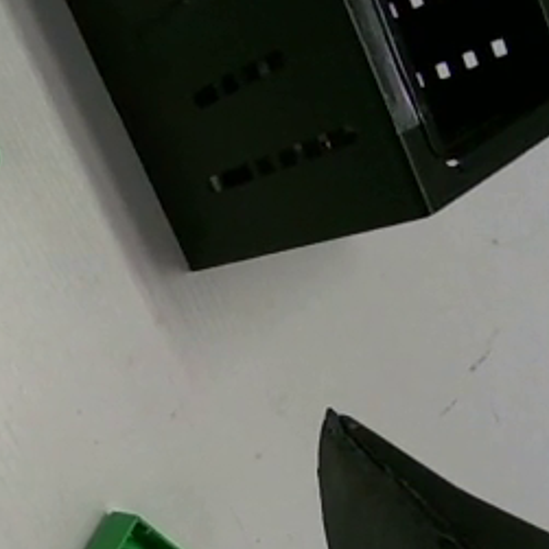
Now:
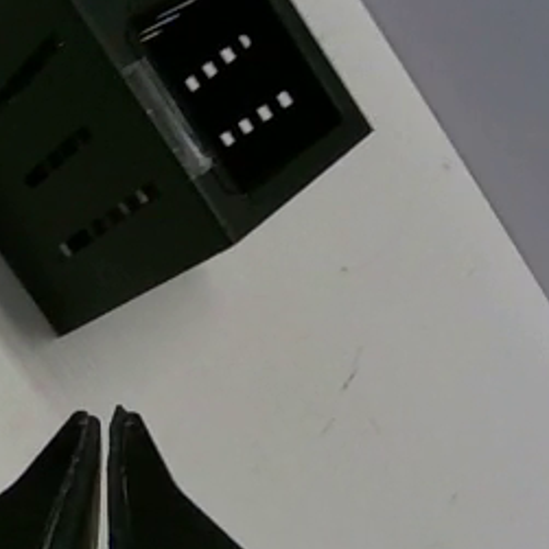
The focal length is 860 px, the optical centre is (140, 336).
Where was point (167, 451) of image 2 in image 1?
[281, 410]
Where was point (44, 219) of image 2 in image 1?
[205, 144]
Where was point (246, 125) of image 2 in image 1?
[443, 70]
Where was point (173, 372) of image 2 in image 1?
[301, 327]
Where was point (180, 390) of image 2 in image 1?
[305, 347]
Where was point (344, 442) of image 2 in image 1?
[461, 428]
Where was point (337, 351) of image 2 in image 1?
[472, 329]
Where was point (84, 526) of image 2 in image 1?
on the gripper
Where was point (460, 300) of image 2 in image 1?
out of view
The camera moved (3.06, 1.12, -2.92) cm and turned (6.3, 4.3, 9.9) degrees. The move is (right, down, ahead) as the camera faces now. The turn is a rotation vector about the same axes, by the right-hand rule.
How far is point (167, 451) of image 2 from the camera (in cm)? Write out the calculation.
Match in image 1: (281, 410)
Lens distortion: small
Corrected for the turn = (281, 410) rotated by (-6.3, -4.3, -9.9) degrees = (236, 485)
Shift in x = 236 - 167 = 69 px
Pixels from centre = 236 - 140 = 96 px
Depth = (focal length * move right - pixels from centre * move ahead) / shift = (860 * 3.06 - 96 * (-2.92)) / 69 = (2631.6 - (-280.32)) / 69 = 2911.92 / 69 = 42.2 cm
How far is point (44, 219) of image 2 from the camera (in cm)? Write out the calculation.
Match in image 1: (205, 144)
Lens distortion: small
Corrected for the turn = (205, 144) rotated by (-6.3, -4.3, -9.9) degrees = (115, 238)
Shift in x = 115 - 44 = 71 px
Pixels from centre = 115 - 140 = -25 px
Depth = (focal length * move right - pixels from centre * move ahead) / shift = (860 * 3.06 - (-25) * (-2.92)) / 71 = (2631.6 - 73) / 71 = 2558.6 / 71 = 36.0 cm
